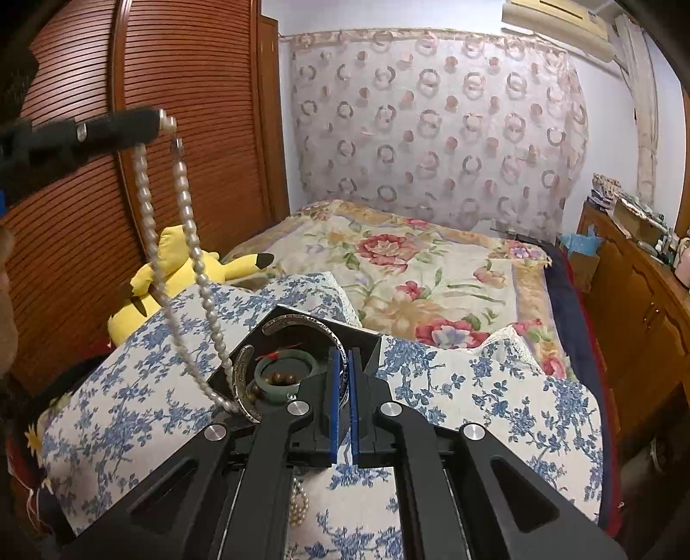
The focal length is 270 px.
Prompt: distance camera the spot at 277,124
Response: about 71.4 inches

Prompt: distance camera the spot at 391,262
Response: about 40.4 inches

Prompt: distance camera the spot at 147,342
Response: about 13.0 inches

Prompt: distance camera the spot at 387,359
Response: about 12.0 inches

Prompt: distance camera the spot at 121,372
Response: about 11.0 inches

